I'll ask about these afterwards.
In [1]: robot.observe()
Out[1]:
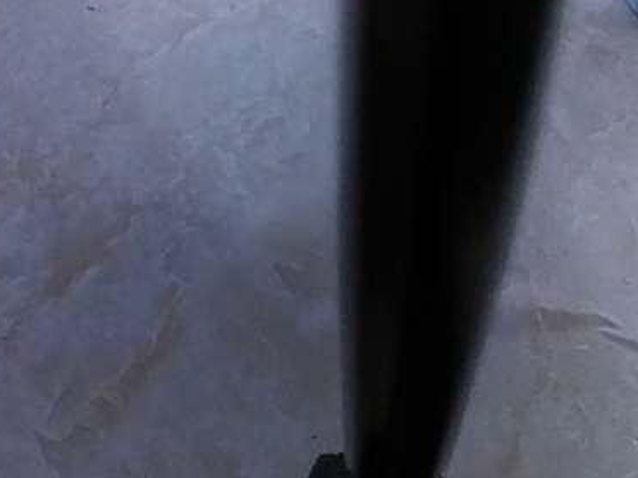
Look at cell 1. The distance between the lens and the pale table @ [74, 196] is 0.25m.
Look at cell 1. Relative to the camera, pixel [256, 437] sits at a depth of 0.20m.
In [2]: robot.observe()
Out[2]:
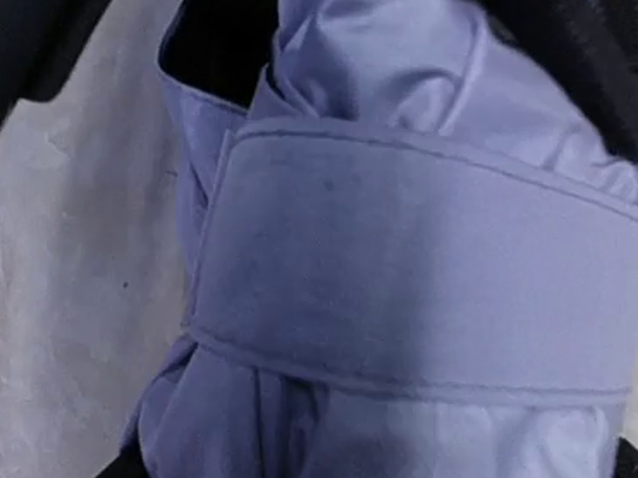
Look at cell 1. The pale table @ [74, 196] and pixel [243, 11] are 0.14m apart.
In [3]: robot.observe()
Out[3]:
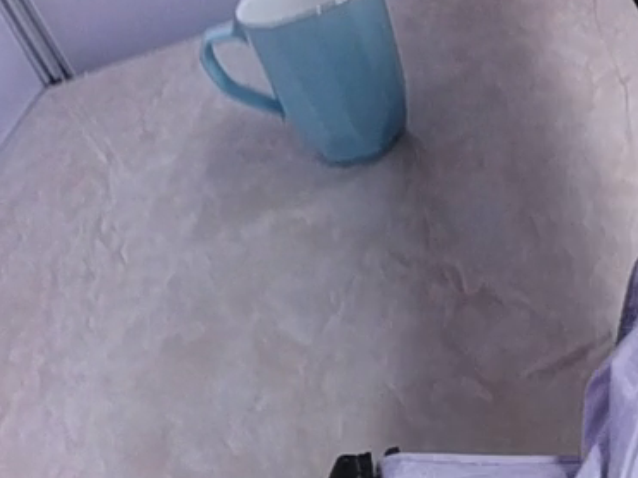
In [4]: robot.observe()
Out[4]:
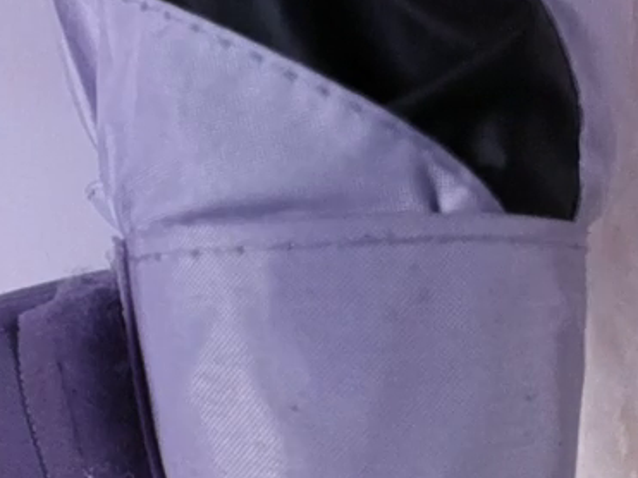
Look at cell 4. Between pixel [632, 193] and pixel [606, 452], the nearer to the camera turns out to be pixel [632, 193].
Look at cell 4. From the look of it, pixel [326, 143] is 0.07m from the camera.
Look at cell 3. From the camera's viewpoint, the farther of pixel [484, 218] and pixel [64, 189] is pixel [64, 189].
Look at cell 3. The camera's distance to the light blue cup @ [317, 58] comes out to 0.31m.
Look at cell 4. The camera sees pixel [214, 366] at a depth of 0.07m.
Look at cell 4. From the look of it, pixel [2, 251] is 0.64m from the camera.
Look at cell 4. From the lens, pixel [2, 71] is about 0.66m away.
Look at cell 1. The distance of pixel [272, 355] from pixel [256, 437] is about 0.03m.
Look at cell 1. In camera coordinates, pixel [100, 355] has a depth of 0.21m.
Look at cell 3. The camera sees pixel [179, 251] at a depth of 0.38m.
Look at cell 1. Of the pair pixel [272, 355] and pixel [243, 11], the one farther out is pixel [243, 11].
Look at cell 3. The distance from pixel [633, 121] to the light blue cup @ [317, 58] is 0.19m.
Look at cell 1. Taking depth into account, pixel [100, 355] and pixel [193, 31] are 0.18m apart.
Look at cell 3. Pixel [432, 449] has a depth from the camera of 0.23m.
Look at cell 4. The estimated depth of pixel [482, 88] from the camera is 0.07m.
